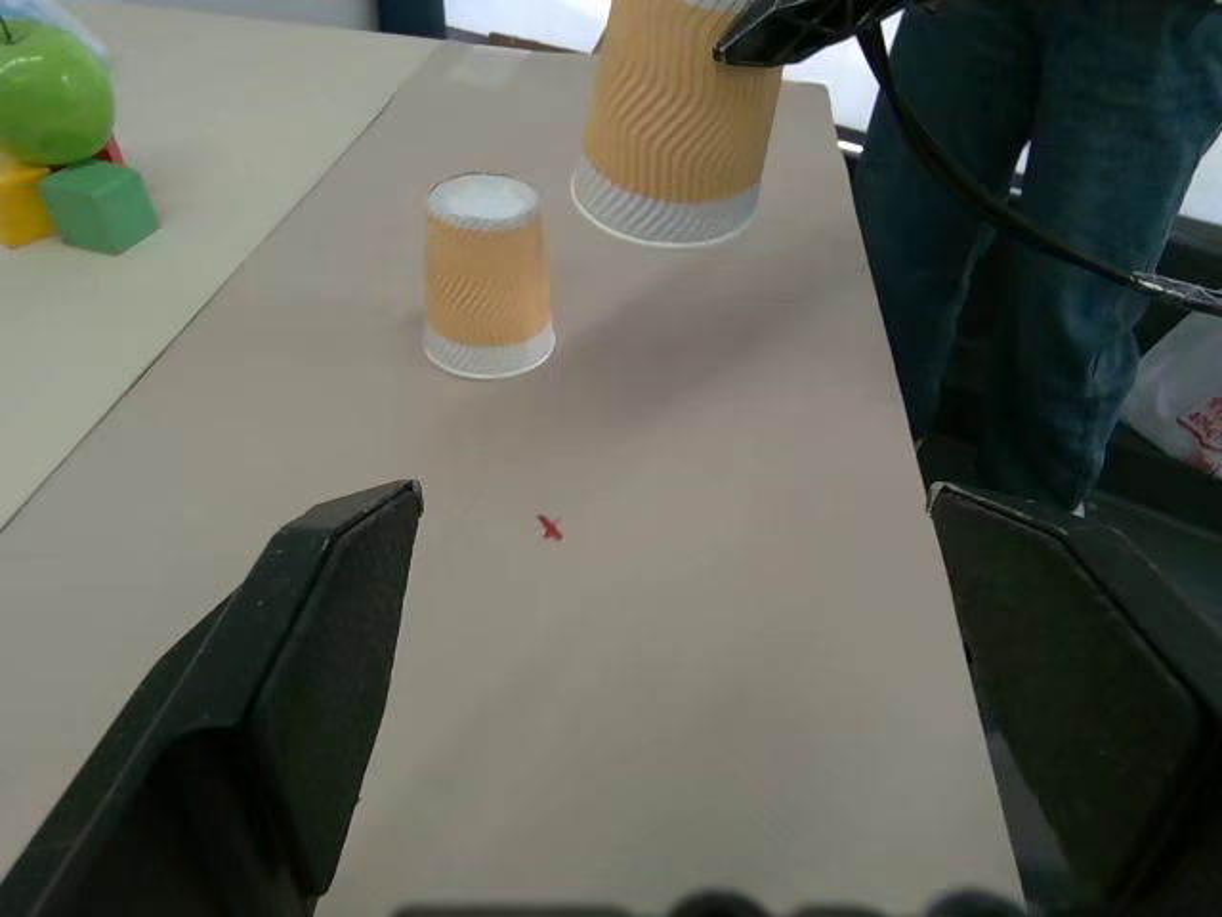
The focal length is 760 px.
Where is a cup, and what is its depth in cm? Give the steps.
Position in the image: (489, 329)
Edges: (489, 174), (489, 379)
Size in pixels = 379 − 174 = 205 px
Actual size ≈ 10.0 cm
Depth = focal length × actual size / size in pixels = 760 × 10.0 / 205 = 37.1 cm
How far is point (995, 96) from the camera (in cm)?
83.2
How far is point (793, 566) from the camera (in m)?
0.31
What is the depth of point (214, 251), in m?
0.46
